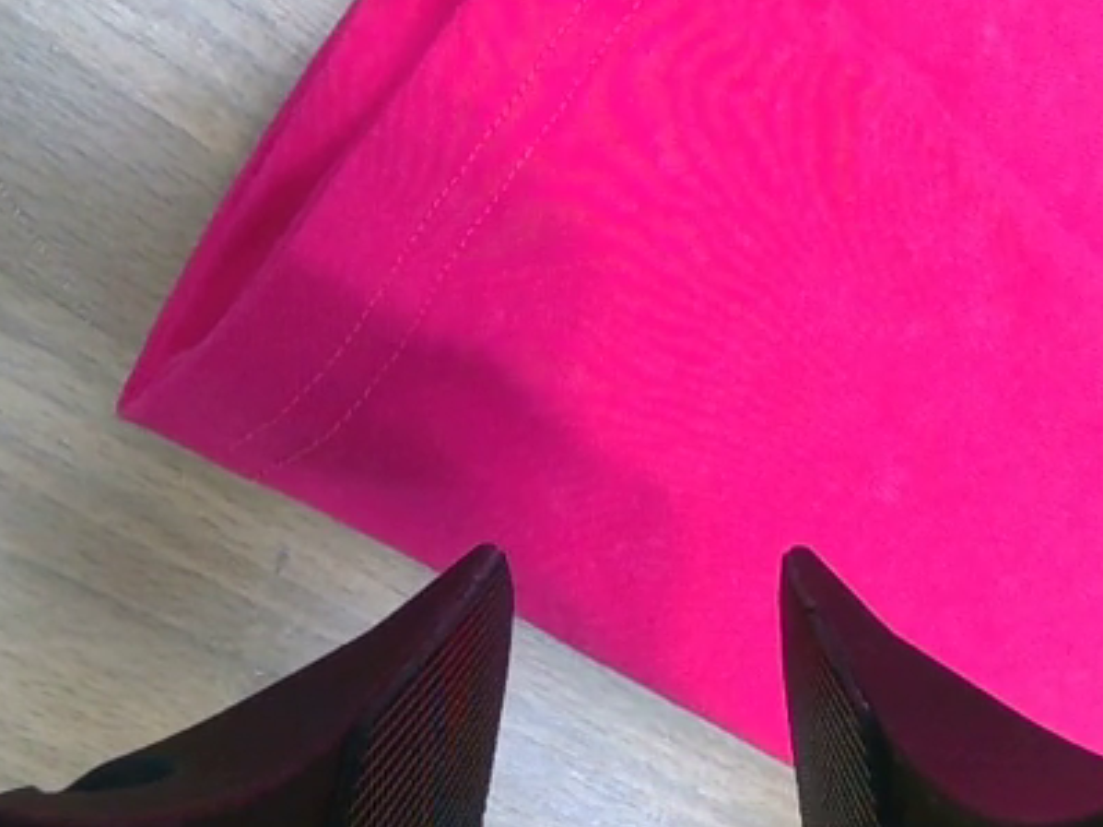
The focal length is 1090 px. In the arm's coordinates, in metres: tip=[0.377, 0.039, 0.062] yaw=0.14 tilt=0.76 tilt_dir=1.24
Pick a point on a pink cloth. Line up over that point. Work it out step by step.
Pink cloth: at (993, 181)
Going straight down, the gripper lands at: (548, 495)
Error right in the picture ≈ 0.089 m
Error up in the picture ≈ 0.054 m
Picture right, in the arm's axes = (cos(yaw), sin(yaw)) = (cos(0.14), sin(0.14)) = (0.990, 0.140)
Picture up, in the arm's axes = (-sin(yaw), cos(yaw)) = (-0.140, 0.990)
Move = error right × picture right + error up × picture up = 0.089 × (0.990, 0.140) + 0.054 × (-0.140, 0.990) = (0.081, 0.066) m
Goal = tip + move = (0.377, 0.039) + (0.081, 0.066) = (0.458, 0.105) m
Length of the move = √(0.081² + 0.066²) = 0.104 m
Lined up to begin with (within 0.02 m)? 0.104 ≥ 0.02, so no
